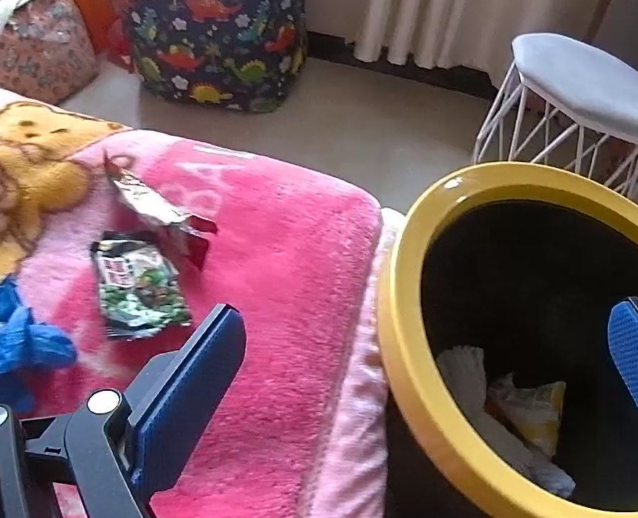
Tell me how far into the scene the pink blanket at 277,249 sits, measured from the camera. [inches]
Approximately 10.9 inches
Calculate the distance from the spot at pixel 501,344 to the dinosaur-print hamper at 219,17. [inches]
Approximately 37.0 inches
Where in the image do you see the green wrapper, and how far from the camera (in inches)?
139,293, 9.2 inches
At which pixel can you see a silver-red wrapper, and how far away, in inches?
153,205, 10.6 inches
